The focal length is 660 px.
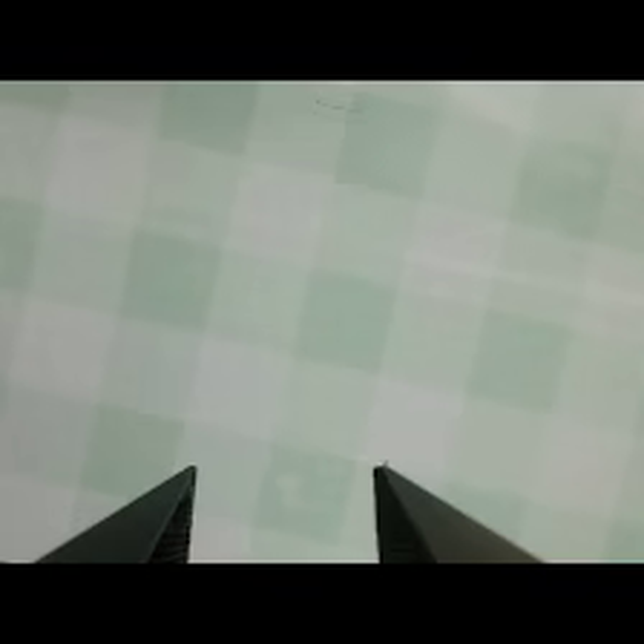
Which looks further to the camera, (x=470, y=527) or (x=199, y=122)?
(x=199, y=122)

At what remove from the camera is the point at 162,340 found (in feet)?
0.982

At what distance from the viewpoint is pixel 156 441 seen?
30.1 cm

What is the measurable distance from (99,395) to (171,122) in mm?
126

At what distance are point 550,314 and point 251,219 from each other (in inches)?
5.64

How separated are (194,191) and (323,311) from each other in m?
0.079

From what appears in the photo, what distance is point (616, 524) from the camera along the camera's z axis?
1.010 feet

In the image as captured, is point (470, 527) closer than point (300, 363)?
Yes

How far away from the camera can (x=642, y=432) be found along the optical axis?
305 millimetres

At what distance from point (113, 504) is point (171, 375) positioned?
0.065 meters

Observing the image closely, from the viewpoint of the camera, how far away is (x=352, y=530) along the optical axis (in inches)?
12.01

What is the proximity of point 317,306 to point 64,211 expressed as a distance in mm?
120

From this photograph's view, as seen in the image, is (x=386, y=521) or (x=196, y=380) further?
(x=196, y=380)

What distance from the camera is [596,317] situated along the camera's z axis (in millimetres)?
303

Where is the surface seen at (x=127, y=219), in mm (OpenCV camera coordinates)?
(-67, -61, 293)

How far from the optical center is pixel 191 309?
0.974 ft

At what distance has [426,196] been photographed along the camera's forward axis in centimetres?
29.6

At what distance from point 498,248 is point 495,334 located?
0.128ft

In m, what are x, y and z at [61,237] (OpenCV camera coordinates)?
(-0.097, -0.054, 0.293)

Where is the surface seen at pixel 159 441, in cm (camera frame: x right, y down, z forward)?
(-5.5, 3.8, 30.1)

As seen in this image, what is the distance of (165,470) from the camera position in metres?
0.301
